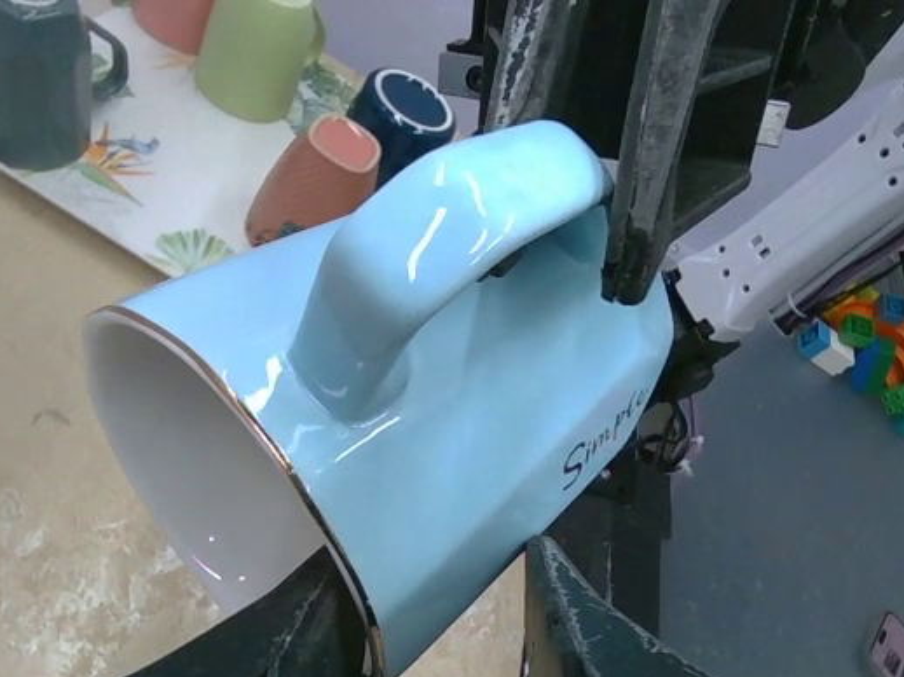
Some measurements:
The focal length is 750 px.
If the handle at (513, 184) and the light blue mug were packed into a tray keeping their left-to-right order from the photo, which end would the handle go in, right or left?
right
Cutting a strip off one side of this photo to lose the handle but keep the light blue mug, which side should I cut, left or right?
right
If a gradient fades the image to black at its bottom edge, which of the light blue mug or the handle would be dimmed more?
the light blue mug
